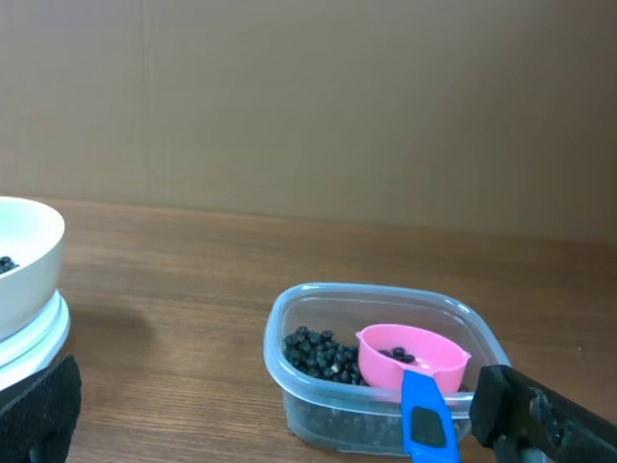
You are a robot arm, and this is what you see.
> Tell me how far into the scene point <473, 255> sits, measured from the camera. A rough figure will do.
584 millimetres
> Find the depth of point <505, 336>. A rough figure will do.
426 millimetres
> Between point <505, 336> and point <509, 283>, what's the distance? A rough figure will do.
117 millimetres
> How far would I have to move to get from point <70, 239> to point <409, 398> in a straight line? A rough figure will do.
456 millimetres
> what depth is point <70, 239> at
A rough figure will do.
504 millimetres
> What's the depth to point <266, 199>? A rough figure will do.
627 millimetres
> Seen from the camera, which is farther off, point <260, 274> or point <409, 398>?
Point <260, 274>
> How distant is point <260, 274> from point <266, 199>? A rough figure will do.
176 millimetres
